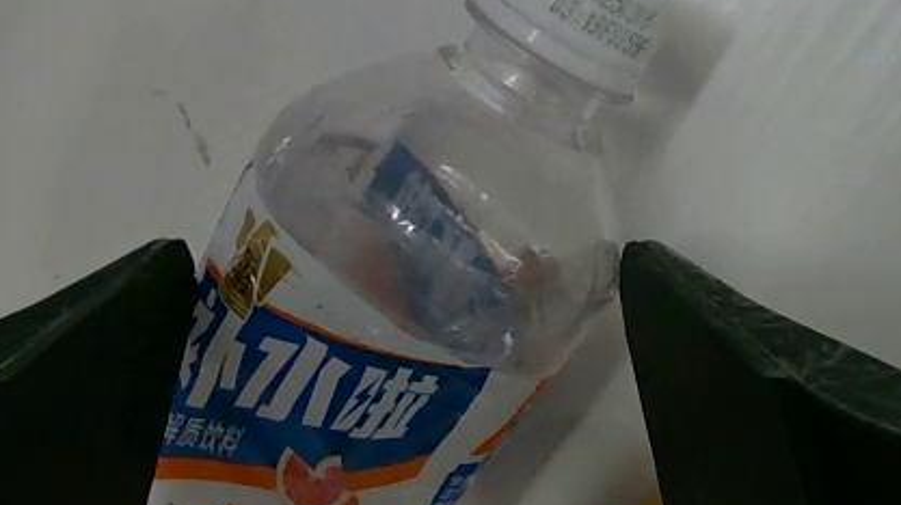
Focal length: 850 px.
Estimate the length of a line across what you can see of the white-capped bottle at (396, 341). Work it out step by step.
True span ≈ 5.8 cm
Opposite edges: (224, 215), (510, 425)
Span in the image = √((510 − 224)² + (425 − 215)²) = 355 px
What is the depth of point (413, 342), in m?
0.125
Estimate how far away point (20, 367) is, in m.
0.087
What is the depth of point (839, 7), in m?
0.152
